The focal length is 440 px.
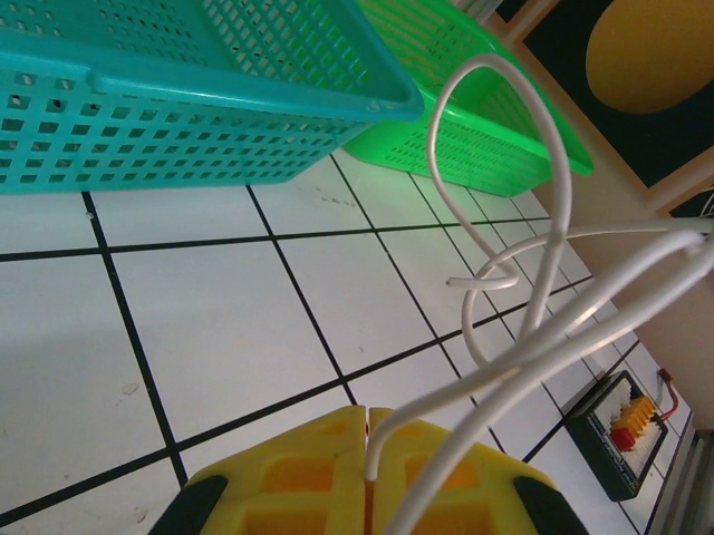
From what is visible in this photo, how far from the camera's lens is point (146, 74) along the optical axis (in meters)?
0.138

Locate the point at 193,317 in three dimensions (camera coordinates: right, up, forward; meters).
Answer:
(-0.081, -0.024, 0.220)

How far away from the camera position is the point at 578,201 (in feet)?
2.209

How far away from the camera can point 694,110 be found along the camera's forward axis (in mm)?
572

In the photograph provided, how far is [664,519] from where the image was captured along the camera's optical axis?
1.219 ft

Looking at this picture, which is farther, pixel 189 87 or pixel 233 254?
pixel 233 254

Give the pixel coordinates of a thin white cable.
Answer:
(555, 213)

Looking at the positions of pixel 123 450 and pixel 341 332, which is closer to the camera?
pixel 123 450

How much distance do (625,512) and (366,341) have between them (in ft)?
0.851

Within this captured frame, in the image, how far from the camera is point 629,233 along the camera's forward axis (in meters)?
0.629

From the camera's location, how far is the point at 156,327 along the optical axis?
0.206 m

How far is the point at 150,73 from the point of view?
139 millimetres

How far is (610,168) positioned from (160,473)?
27.19 inches

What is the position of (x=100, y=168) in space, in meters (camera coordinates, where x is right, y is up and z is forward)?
(-0.117, 0.047, 0.201)

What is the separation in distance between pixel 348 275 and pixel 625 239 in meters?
0.517

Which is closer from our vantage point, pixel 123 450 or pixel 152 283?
pixel 123 450

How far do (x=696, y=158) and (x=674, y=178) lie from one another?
0.033 meters

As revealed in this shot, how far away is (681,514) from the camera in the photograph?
39.3 cm
